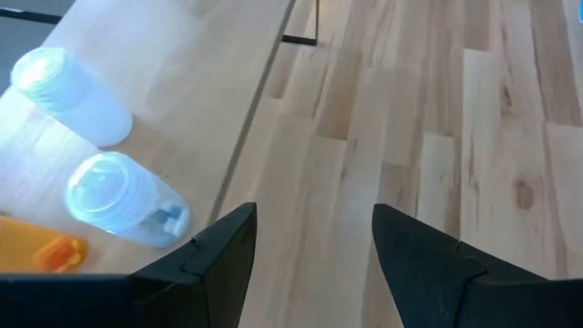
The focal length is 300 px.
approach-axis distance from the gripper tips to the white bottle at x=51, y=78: 6.0cm.
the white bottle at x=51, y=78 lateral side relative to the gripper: Left.
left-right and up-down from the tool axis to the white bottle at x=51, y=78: 13.5cm left, 4.7cm up.
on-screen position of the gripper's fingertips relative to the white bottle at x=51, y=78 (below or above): Below.
